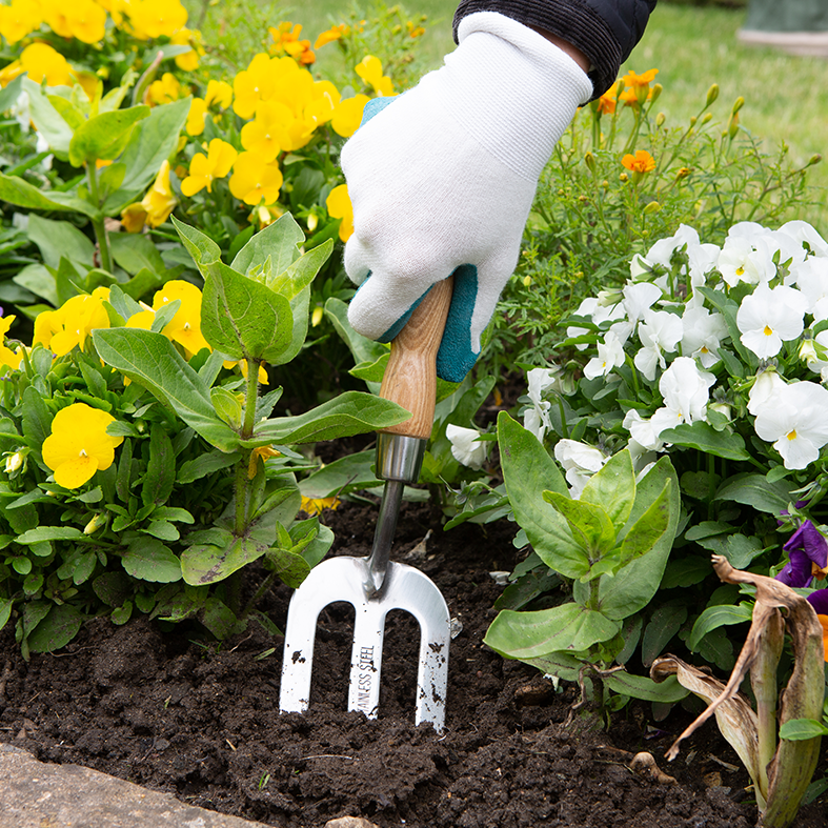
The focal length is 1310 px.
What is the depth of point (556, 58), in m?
0.662
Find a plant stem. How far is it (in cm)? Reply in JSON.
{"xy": [99, 221], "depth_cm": 89.6}
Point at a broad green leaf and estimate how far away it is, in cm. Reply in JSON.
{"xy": [531, 501], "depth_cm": 62.2}
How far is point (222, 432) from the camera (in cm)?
64.0
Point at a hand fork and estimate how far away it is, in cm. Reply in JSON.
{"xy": [377, 568], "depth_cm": 69.3}
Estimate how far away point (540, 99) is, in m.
0.666
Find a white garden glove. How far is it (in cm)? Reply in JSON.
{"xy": [456, 179], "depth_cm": 65.9}
